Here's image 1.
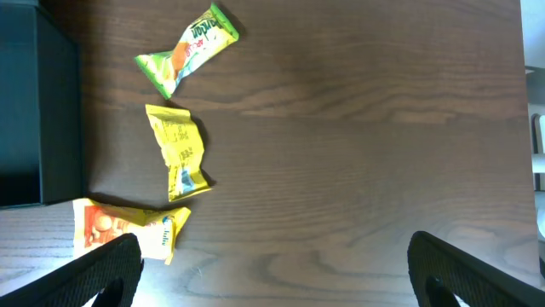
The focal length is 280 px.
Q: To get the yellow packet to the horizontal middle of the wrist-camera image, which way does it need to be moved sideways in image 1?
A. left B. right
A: B
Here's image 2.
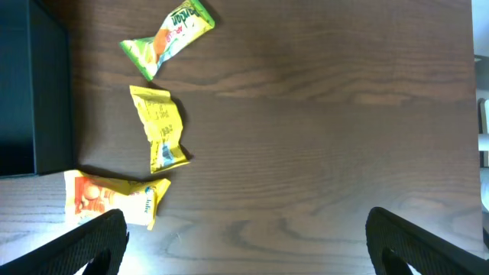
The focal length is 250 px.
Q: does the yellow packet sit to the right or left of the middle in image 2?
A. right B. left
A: B
